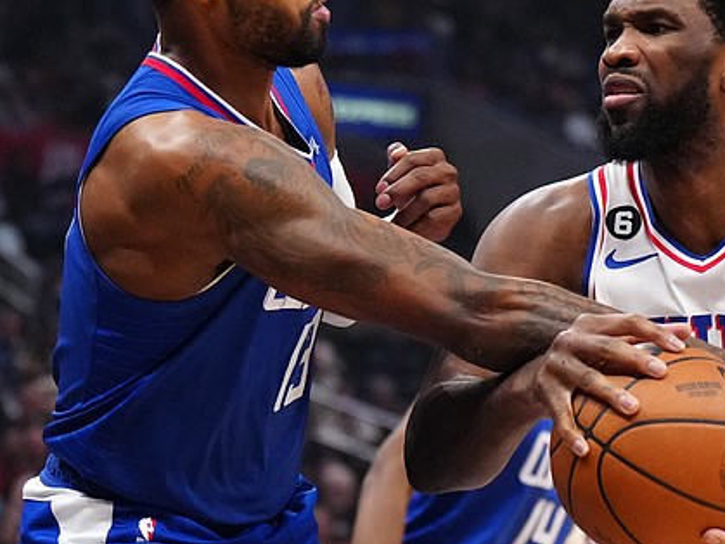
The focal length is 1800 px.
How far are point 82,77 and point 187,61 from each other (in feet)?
45.4

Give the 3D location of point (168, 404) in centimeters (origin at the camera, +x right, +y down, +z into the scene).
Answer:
(-34, 23, 322)

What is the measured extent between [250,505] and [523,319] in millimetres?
716

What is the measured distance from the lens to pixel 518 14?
21258 millimetres

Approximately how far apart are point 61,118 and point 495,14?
659cm

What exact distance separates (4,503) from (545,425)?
5.67 meters

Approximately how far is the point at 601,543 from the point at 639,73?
0.98 metres

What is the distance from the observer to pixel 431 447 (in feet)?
11.1

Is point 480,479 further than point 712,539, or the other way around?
point 480,479

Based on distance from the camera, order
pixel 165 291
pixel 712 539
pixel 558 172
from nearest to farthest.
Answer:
pixel 712 539 < pixel 165 291 < pixel 558 172

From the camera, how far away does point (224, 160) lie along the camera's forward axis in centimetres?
298

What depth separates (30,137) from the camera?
1563 cm

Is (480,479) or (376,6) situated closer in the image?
(480,479)

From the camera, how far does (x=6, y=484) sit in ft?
32.9

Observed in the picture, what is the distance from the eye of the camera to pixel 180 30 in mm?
3351

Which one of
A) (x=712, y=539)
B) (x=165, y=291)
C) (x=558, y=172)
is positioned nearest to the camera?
(x=712, y=539)

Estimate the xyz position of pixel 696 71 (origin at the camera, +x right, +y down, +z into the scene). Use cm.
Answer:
(64, -38, 342)

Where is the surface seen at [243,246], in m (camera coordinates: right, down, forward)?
(-0.20, -0.04, 2.96)

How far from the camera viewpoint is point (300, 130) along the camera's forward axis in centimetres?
353

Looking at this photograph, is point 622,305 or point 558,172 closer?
point 622,305

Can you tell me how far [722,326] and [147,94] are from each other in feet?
3.70

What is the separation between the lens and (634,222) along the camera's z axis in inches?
137

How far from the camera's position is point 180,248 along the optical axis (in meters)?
3.10
